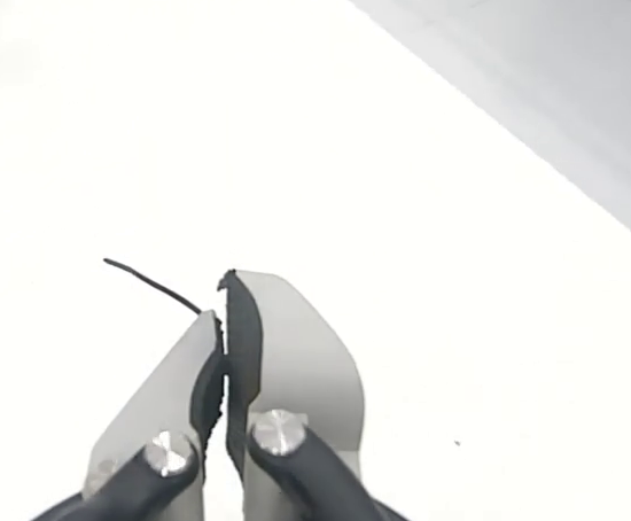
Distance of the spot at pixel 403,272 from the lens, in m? 0.360 meters.
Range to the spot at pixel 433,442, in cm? 29.6 centimeters.
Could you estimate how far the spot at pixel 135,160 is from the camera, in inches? 14.6 inches.
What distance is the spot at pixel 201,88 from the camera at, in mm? 426 millimeters.
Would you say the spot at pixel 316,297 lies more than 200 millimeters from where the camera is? Yes.
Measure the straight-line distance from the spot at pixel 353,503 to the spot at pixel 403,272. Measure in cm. 29.0 centimeters.
